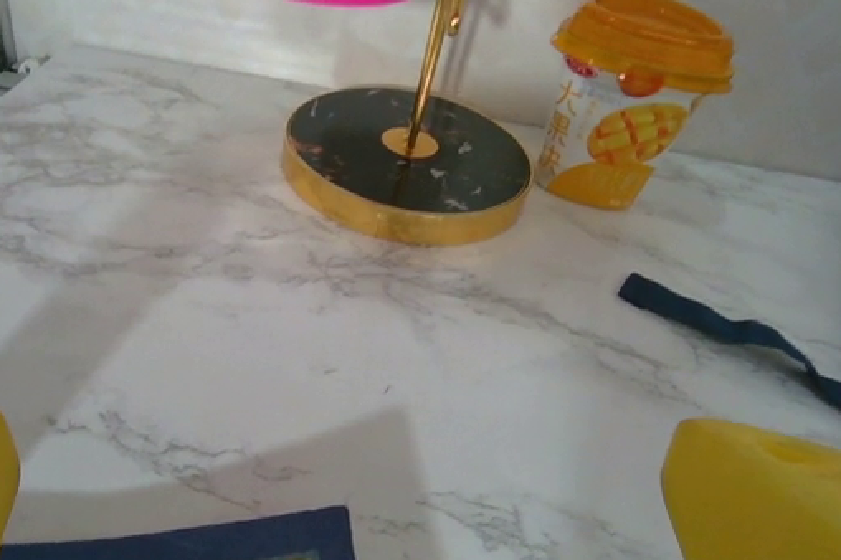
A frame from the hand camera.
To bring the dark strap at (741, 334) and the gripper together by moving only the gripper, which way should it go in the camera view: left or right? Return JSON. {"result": "right"}
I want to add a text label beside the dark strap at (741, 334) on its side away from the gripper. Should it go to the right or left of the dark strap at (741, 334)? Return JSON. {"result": "right"}
